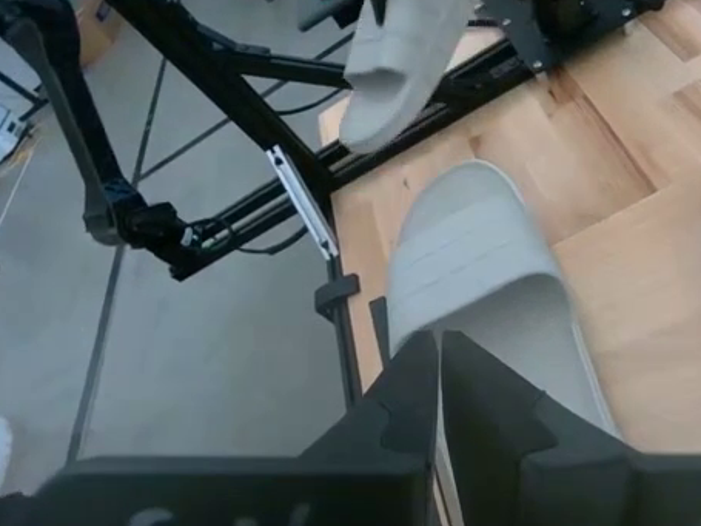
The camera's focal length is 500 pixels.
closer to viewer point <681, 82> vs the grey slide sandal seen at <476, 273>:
grey slide sandal seen at <476, 273>
